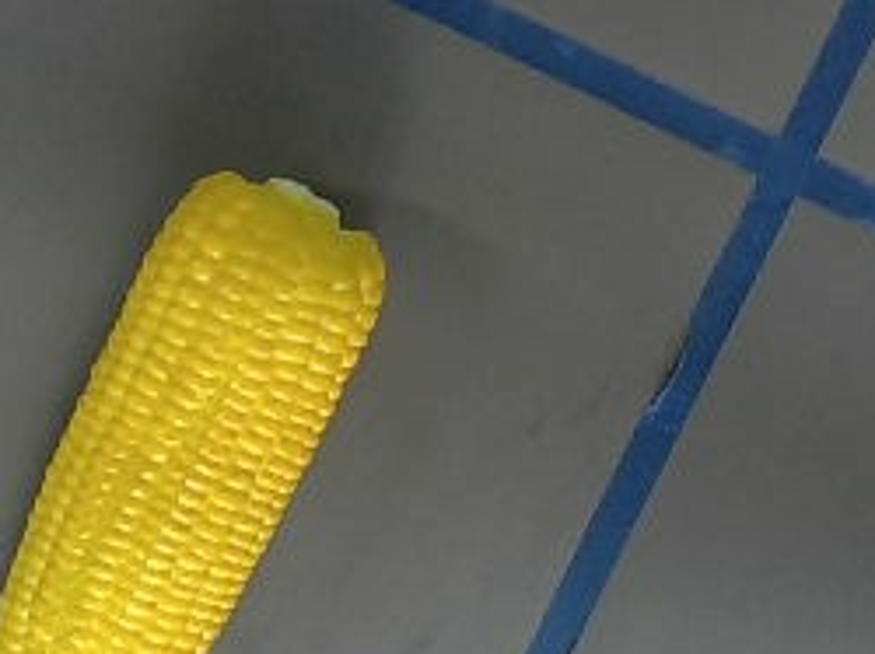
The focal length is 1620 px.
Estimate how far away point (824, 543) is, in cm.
38.0
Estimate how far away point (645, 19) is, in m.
0.37
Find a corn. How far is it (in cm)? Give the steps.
Pixel: (250, 306)
Edges: (33, 513), (233, 606)
Apparent size = √((233 - 33)² + (606 - 513)²) = 221 px
Real size ≈ 4.8 cm
Depth = focal length × real size / apparent size = 1620 × 4.8 / 221 = 35.2 cm
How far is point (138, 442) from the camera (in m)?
0.34
